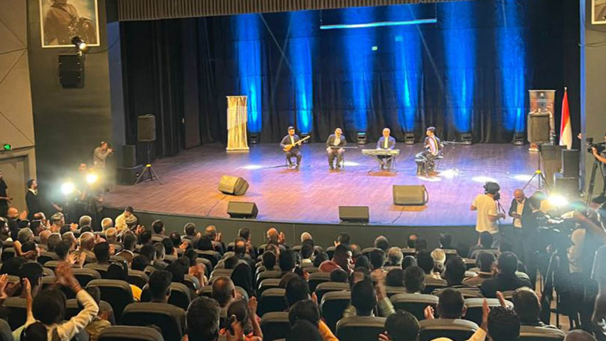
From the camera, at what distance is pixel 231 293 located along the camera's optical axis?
4.19 metres

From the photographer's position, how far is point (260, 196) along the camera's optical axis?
1334cm

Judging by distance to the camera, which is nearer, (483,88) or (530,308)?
(530,308)

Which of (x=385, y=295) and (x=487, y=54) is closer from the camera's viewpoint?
(x=385, y=295)

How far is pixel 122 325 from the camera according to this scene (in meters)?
4.02

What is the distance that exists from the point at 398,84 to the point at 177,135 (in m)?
7.32

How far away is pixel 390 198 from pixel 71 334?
31.3 ft

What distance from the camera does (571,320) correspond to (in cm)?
617

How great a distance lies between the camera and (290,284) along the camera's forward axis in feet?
15.1

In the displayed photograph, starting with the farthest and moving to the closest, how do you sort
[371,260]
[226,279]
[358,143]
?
[358,143] > [371,260] > [226,279]

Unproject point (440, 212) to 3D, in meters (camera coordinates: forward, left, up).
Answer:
(11.50, -2.32, -0.70)

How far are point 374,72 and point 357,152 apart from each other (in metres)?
3.43

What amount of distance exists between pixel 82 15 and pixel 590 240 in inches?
489

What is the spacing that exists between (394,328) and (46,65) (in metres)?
13.7

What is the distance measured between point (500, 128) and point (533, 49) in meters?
2.55

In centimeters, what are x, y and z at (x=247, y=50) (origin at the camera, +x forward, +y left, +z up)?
(2249, 190, 406)

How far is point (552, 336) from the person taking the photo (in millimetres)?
4094

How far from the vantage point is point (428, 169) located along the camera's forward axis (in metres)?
15.2

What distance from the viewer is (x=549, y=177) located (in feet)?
41.6

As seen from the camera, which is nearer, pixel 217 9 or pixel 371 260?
pixel 371 260

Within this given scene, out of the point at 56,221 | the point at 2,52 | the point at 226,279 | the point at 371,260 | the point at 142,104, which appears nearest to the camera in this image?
the point at 226,279

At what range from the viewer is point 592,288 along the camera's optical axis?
5.41m

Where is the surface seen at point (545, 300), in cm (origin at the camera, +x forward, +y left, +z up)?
(613, -216, -115)
